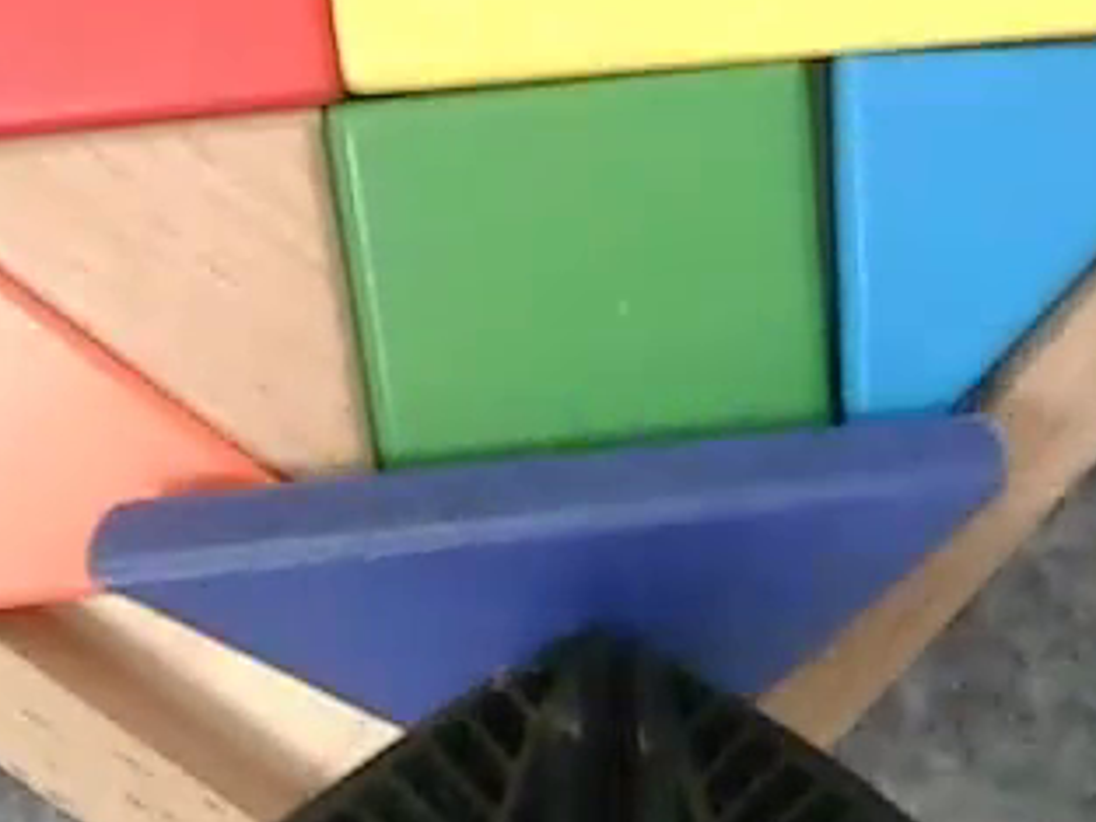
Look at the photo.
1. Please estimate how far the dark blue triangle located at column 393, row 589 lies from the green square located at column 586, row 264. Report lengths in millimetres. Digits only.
29
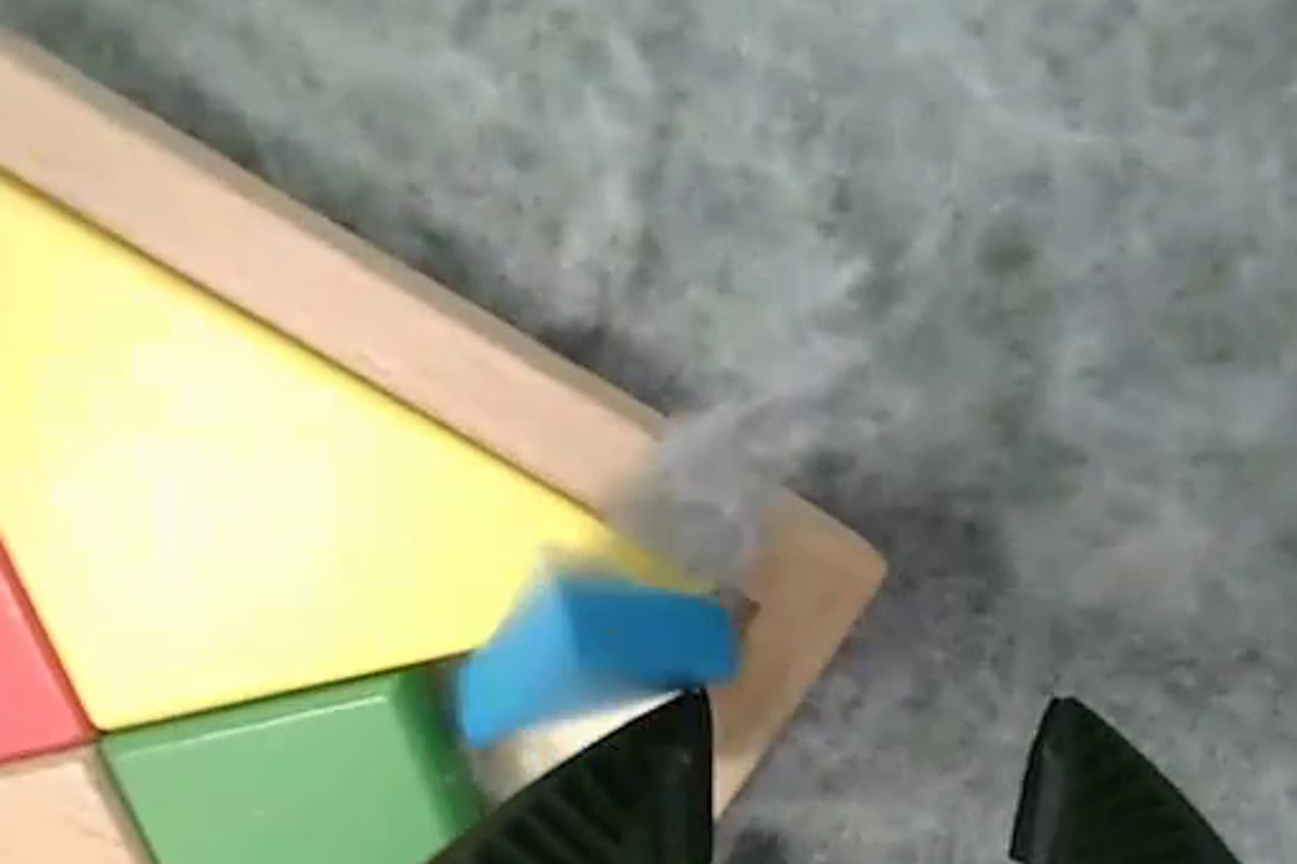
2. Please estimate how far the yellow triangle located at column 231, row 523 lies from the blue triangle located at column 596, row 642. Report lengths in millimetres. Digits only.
42
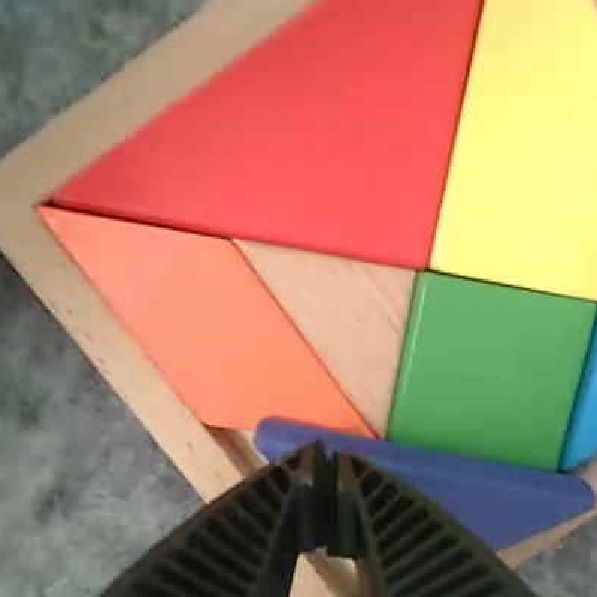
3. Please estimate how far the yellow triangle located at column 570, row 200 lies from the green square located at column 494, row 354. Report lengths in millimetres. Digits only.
32
